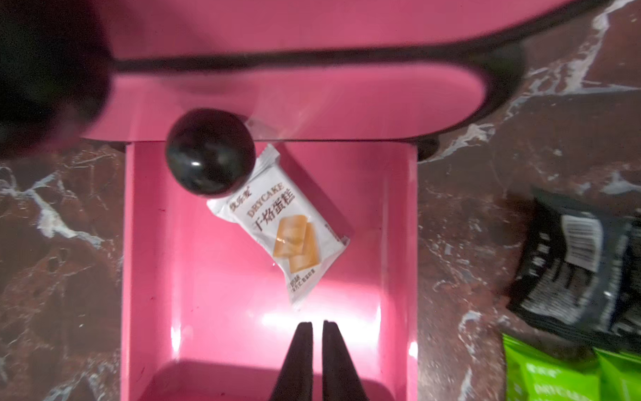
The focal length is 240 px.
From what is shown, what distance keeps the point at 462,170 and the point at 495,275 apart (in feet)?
0.225

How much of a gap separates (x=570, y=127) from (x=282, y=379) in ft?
0.729

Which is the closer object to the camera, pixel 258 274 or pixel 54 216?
pixel 258 274

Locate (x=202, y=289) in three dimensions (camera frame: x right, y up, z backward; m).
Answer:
(-0.089, -0.062, -0.178)

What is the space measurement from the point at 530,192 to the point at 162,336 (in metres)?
0.271

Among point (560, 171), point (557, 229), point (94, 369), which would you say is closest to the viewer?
point (557, 229)

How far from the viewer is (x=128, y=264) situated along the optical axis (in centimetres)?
14.6

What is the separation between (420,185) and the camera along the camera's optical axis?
170 millimetres

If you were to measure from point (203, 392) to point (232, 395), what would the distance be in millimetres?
20

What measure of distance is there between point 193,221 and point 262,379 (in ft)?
0.381

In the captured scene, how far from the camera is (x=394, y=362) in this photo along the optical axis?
0.150 meters

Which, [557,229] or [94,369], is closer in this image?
[557,229]

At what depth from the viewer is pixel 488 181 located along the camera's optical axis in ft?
0.542

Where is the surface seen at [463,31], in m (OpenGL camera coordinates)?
(0.026, 0.029, -0.044)

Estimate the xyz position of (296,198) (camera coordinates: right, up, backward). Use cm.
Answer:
(-1.5, 0.1, -14.3)

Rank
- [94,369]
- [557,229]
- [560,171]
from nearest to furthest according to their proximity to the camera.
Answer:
[557,229] → [560,171] → [94,369]

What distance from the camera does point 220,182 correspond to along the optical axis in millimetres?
80

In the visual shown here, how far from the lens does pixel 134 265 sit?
0.149 m

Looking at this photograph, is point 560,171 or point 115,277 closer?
point 560,171

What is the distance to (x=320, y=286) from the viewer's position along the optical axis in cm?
16.4

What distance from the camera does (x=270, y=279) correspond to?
169 mm

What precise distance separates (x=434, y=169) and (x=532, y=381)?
0.422ft

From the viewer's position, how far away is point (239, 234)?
0.564 ft
